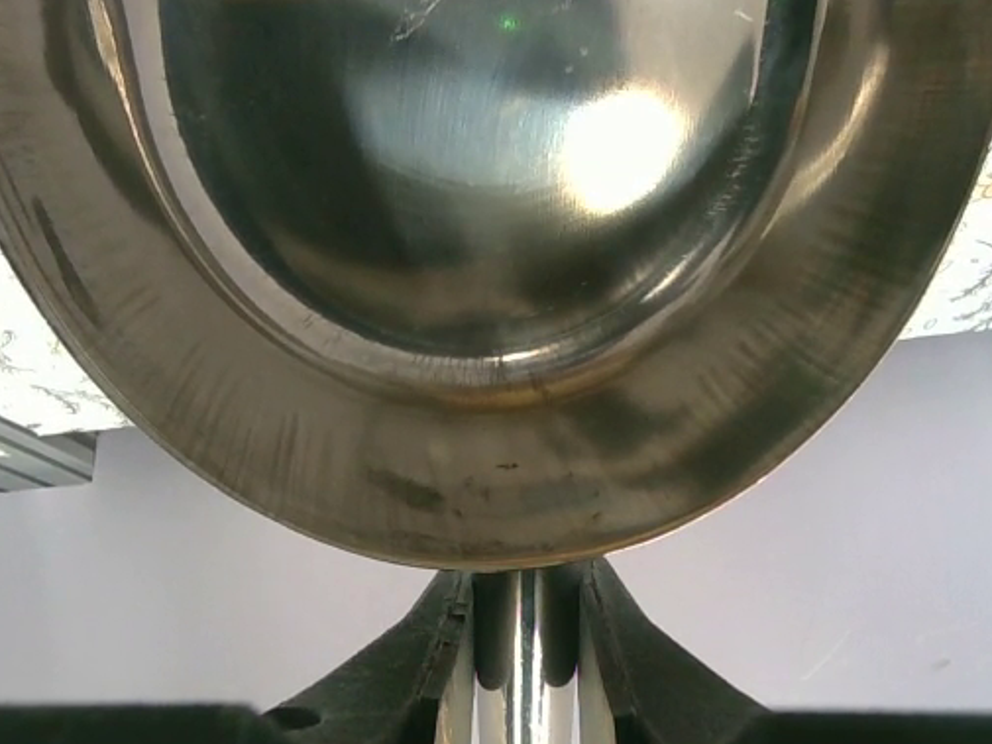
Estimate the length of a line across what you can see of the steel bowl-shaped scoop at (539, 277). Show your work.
True size ≈ 12.3 cm
Edges: (22, 277), (928, 277)
Apparent size = 928 − 22 = 906 px
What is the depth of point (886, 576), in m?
0.390
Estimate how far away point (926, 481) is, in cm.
40.0
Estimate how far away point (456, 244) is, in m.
0.123
